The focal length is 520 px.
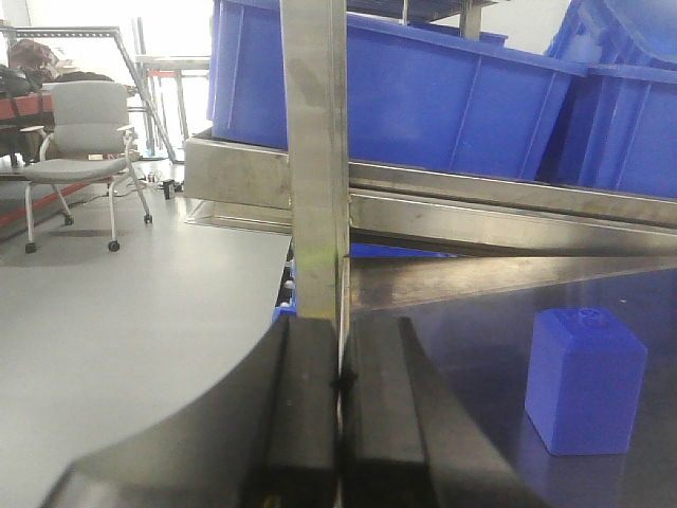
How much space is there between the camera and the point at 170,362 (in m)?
1.738

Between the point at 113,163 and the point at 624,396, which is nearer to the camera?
the point at 624,396

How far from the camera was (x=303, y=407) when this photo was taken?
0.271 ft

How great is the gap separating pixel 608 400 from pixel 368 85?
46.9cm

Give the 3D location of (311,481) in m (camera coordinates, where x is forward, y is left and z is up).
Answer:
(0.070, 0.002, -0.033)

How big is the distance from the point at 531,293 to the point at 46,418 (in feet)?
4.812

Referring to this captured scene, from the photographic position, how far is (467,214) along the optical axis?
592 mm

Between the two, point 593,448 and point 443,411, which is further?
point 593,448

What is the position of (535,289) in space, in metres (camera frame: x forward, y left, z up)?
(0.514, -0.203, -0.056)

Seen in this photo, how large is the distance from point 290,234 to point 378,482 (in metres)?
0.565

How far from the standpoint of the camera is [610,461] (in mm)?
289

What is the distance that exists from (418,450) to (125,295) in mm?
2414

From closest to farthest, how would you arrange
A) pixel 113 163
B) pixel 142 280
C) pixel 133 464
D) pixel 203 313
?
pixel 133 464 < pixel 203 313 < pixel 142 280 < pixel 113 163

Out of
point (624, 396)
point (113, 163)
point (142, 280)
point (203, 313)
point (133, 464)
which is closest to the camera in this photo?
point (133, 464)

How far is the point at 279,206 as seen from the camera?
24.40 inches

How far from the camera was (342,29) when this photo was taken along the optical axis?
52.5cm

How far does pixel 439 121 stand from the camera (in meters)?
0.674

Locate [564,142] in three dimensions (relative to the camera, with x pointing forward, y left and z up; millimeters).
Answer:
(725, -326, 123)

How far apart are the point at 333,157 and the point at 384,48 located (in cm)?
17.2

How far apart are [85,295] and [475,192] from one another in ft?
6.875

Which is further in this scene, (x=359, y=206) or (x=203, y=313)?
(x=203, y=313)

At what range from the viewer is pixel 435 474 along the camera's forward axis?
0.215 feet

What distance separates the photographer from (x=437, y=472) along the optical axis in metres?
0.066
